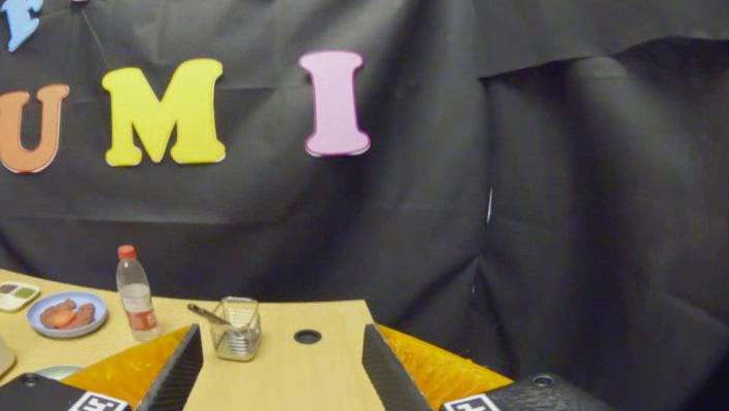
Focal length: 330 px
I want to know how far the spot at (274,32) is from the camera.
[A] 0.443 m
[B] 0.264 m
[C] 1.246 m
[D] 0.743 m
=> [D]
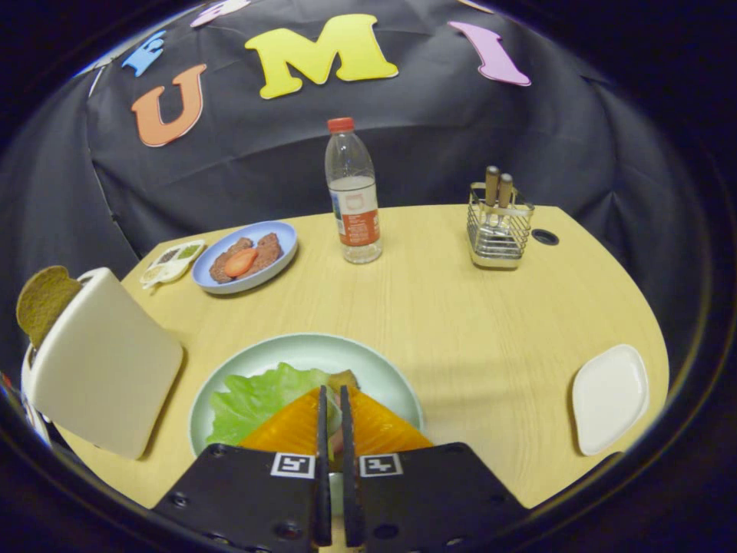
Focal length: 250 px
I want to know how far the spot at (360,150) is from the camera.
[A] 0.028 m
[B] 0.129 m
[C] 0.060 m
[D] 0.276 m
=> [D]
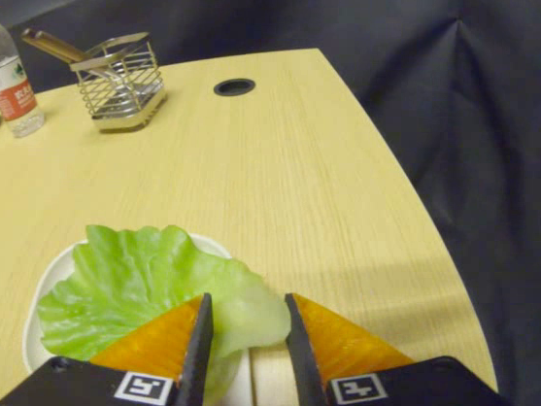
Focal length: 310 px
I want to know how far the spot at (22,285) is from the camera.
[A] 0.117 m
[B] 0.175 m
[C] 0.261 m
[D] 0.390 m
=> [B]
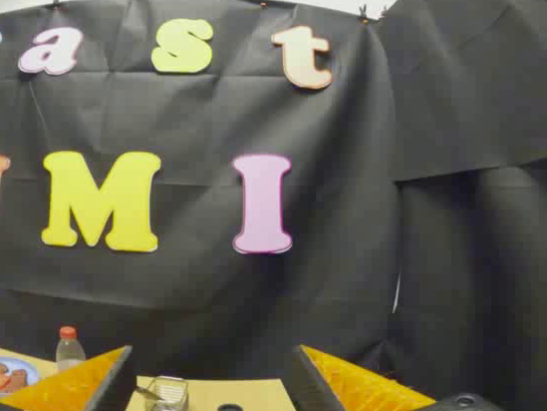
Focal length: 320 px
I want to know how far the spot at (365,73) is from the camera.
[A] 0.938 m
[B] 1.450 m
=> [A]
